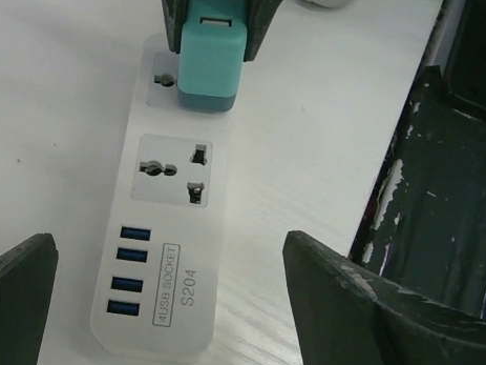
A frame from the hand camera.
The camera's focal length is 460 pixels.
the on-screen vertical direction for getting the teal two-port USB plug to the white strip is down
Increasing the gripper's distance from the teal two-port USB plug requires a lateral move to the left.
